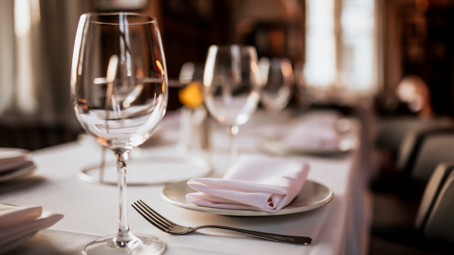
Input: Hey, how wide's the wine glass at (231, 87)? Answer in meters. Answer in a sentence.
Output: To grasp the wine glass at (231, 87), the gripper must open about 0.086 m.
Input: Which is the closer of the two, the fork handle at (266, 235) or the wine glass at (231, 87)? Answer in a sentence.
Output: Of the fork handle at (266, 235) and the wine glass at (231, 87), nearest the camera position is the fork handle.
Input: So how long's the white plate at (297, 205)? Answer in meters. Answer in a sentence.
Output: Measured end to end, the white plate at (297, 205) is approximately 0.191 m.
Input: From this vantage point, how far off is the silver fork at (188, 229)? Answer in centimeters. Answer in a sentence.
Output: The camera is separated from the silver fork at (188, 229) by 63.2 cm.
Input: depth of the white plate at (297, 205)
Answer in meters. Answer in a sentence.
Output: Relative to the camera, the white plate at (297, 205) sits at a depth of 0.668 m.
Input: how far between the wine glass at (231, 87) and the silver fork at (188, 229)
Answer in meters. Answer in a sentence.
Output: The distance from the wine glass at (231, 87) to the silver fork at (188, 229) is 0.372 m.
